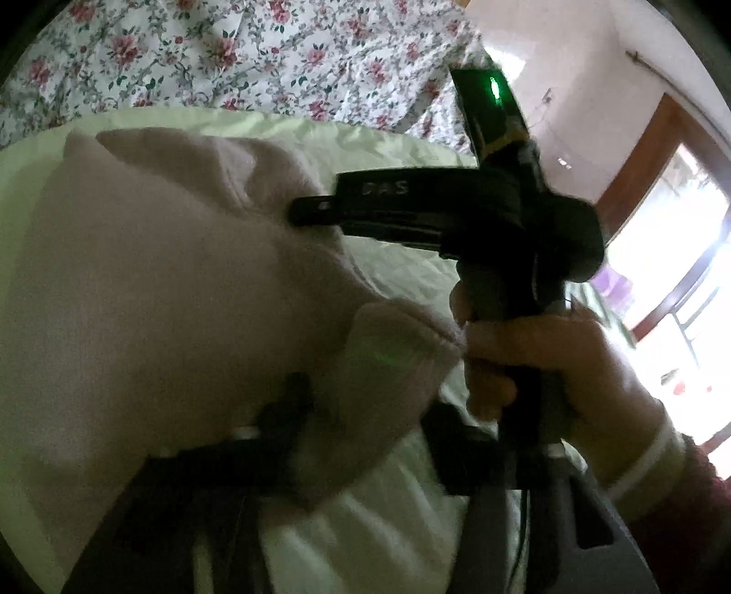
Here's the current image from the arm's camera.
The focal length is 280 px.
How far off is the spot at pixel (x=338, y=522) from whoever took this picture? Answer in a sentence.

From the lens, the spot at pixel (x=338, y=522) is about 10.2 centimeters away.

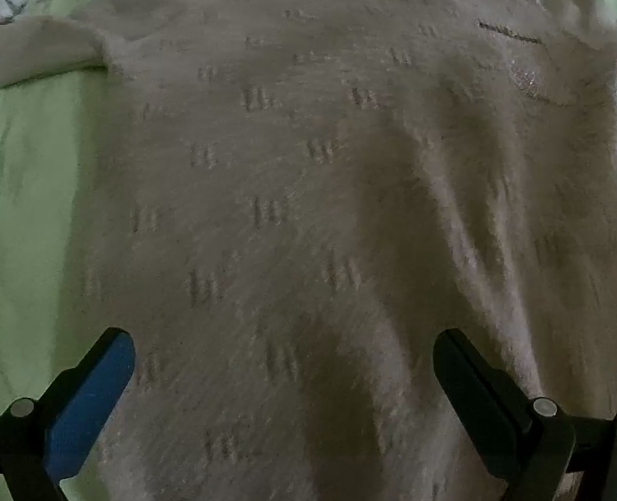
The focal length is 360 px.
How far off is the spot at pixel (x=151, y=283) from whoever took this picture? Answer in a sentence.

From the lens, the spot at pixel (x=151, y=283) is about 17.3 centimeters away.

